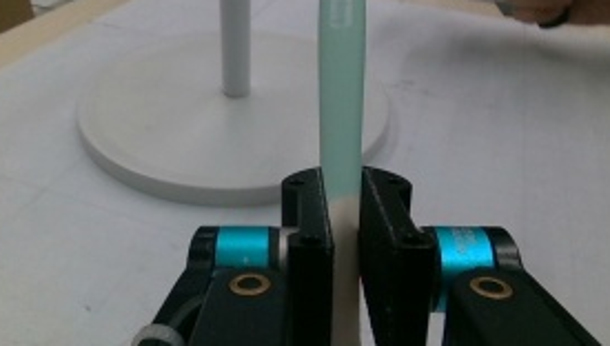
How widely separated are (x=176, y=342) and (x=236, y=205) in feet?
0.658

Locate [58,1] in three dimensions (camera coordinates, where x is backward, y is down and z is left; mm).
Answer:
(-2073, -745, 1068)

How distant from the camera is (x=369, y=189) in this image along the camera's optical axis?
0.095 metres

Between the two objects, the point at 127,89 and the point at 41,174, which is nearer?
the point at 41,174

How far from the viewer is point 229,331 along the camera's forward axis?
2.25 inches

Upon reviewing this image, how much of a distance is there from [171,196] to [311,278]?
200mm

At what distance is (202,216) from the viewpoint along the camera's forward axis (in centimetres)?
25.4

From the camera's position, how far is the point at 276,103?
32.8 centimetres

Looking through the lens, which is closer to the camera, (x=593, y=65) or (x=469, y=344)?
(x=469, y=344)

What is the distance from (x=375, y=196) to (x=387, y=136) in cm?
24.0

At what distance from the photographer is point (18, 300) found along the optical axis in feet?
0.674

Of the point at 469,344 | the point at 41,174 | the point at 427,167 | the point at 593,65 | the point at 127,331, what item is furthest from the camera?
the point at 593,65

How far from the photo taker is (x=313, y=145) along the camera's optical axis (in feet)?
0.961

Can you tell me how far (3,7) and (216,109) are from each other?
1715 mm

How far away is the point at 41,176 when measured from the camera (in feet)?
0.885

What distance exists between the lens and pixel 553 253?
0.251m

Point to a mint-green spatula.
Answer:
[340, 63]

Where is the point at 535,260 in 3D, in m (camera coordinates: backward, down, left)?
(-0.246, 0.045, -0.117)
